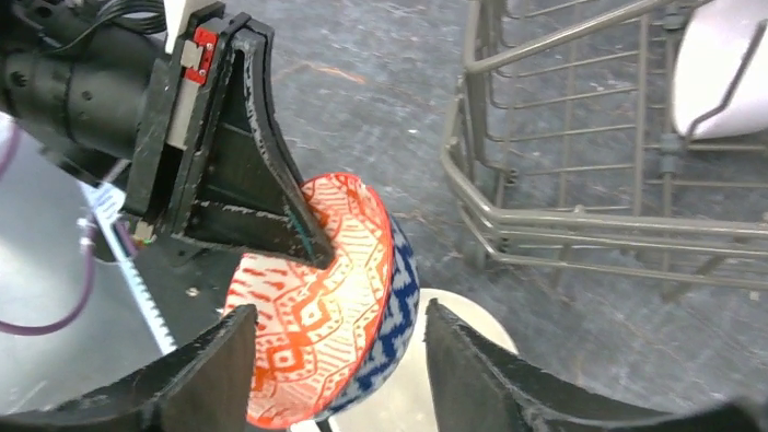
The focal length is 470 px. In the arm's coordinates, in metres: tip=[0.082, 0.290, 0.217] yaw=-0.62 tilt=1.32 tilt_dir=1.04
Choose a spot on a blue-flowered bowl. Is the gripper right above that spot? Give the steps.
Blue-flowered bowl: pixel (400, 311)
Spot straight below the gripper: (368, 336)
Gap right in the image: about 0.012 m
Gap up in the image: about 0.011 m
Image right, in the arm's axes = (cos(yaw), sin(yaw)) = (cos(-0.62), sin(-0.62)) = (0.814, -0.581)
Image up, in the arm's axes = (-sin(yaw), cos(yaw)) = (0.581, 0.814)
Move = gap right * image right + gap up * image up = 0.012 * (0.814, -0.581) + 0.011 * (0.581, 0.814) = (0.016, 0.002) m
New position = tip + move = (0.082, 0.290) + (0.016, 0.002) = (0.098, 0.292) m
Distance to move = sqrt(0.016^2 + 0.002^2) = 0.016 m
Lined up (within 0.02 m)? 0.016 < 0.02, so yes
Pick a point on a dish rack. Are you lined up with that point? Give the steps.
Dish rack: pixel (594, 193)
Spot straight below the gripper: (368, 336)
Gap right in the image: about 0.124 m
Gap up in the image: about 0.140 m
Image right, in the arm's axes = (cos(yaw), sin(yaw)) = (cos(-0.62), sin(-0.62)) = (0.814, -0.581)
Image up, in the arm's axes = (-sin(yaw), cos(yaw)) = (0.581, 0.814)
Move = gap right * image right + gap up * image up = 0.124 * (0.814, -0.581) + 0.140 * (0.581, 0.814) = (0.182, 0.042) m
New position = tip + move = (0.082, 0.290) + (0.182, 0.042) = (0.264, 0.332) m
Distance to move = sqrt(0.182^2 + 0.042^2) = 0.187 m
Lined up (within 0.02 m)? 0.187 >= 0.02, so no
